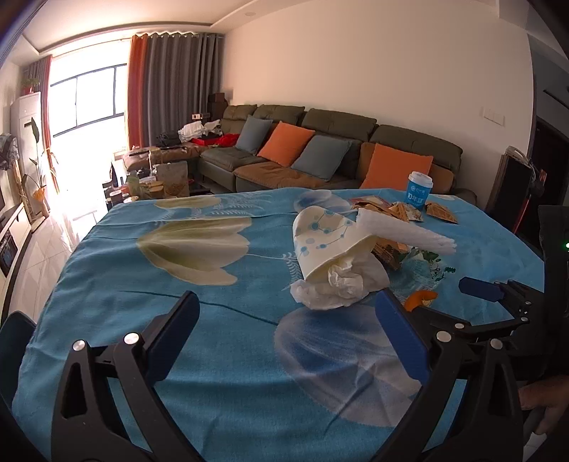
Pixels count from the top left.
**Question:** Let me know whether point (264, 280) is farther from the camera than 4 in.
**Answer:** yes

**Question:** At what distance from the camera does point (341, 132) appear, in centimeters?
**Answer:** 165.8 cm

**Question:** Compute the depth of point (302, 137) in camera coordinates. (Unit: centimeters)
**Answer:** 175.3 cm

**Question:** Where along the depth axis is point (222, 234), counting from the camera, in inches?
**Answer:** 11.2 in

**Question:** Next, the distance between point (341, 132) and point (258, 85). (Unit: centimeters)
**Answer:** 169.8 cm

